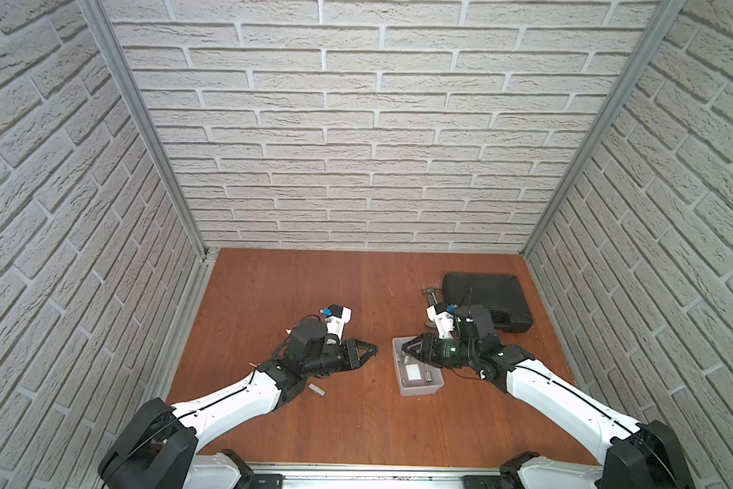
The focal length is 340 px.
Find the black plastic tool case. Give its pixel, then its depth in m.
(461, 291), 1.067 m
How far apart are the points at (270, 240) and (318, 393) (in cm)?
59.8
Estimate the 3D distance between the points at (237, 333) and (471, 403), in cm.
68.3
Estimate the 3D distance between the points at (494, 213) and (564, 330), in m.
0.433
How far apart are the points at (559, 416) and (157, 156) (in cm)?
110.7
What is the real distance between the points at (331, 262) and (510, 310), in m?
0.597
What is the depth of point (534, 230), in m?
1.178
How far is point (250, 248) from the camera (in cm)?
124.9
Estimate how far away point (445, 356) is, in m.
0.727
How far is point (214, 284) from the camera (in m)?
1.144
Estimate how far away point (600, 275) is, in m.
0.908
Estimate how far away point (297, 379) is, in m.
0.639
